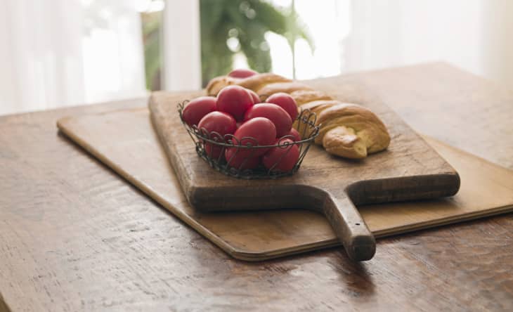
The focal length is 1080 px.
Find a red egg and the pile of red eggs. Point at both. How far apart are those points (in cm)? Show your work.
Red egg: pixel (271, 116), depth ≈ 123.4 cm
Pile of red eggs: pixel (248, 127), depth ≈ 121.1 cm
Offset in the image plane ≈ 3.0 cm
Depth offset = 123.4 − 121.1 = 2.3 cm
Straight-line distance = √(offset in the image plane² + depth offset²) = √(3.0² + 2.3²) = 3.8 cm
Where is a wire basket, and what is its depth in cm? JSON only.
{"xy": [249, 148], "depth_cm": 120.9}
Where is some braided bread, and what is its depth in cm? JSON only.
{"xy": [329, 111], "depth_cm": 135.9}
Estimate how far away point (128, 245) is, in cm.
115.4
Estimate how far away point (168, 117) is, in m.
1.47
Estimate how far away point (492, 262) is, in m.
1.12
